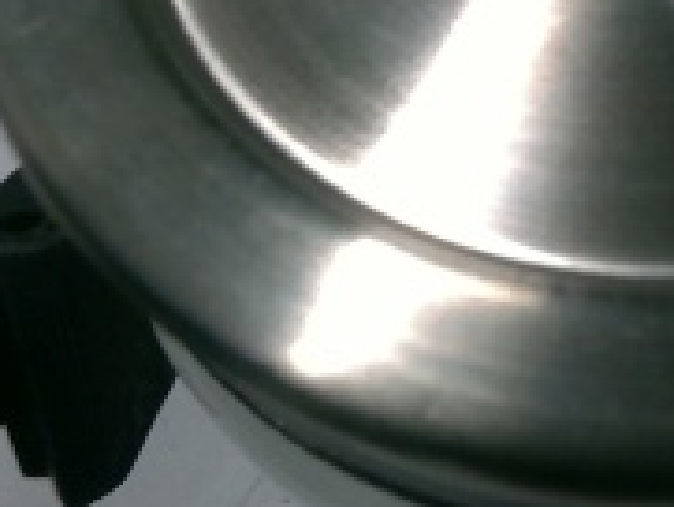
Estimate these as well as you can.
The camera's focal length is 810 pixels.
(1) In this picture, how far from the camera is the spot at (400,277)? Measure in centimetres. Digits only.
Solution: 6.1
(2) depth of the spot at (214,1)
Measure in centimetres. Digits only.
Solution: 7.5
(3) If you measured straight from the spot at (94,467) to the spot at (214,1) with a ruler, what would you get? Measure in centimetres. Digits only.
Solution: 5.0
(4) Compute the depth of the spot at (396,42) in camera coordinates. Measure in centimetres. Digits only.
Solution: 7.1
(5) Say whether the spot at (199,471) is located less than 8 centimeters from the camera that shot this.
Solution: No
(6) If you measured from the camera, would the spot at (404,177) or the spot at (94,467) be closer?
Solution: spot at (404,177)
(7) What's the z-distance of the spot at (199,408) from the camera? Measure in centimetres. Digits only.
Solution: 20.2
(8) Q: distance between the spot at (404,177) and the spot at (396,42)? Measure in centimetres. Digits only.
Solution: 1.3
